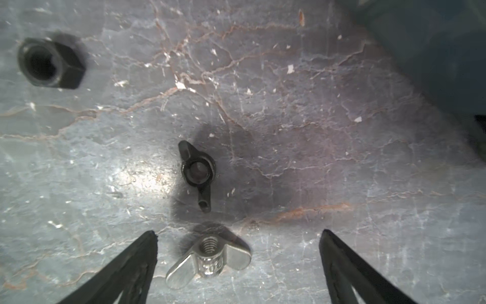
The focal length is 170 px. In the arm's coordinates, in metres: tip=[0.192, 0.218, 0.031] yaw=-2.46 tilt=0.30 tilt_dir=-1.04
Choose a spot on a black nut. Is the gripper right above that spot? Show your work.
Black nut: pixel (51, 67)
Spot straight below the gripper: (238, 220)
Error right in the image ≈ -0.098 m
Error up in the image ≈ 0.089 m
Image right, in the arm's axes = (cos(yaw), sin(yaw)) = (cos(-2.46), sin(-2.46)) = (-0.777, -0.630)
Image up, in the arm's axes = (-sin(yaw), cos(yaw)) = (0.630, -0.777)
Move = error right × image right + error up × image up = -0.098 × (-0.777, -0.630) + 0.089 × (0.630, -0.777) = (0.132, -0.007) m
Goal = tip + move = (0.192, 0.218) + (0.132, -0.007) = (0.324, 0.211) m
Distance to move = √(0.132² + (-0.007)²) = 0.132 m
Lined up (within 0.02 m)? 0.132 ≥ 0.02, so no
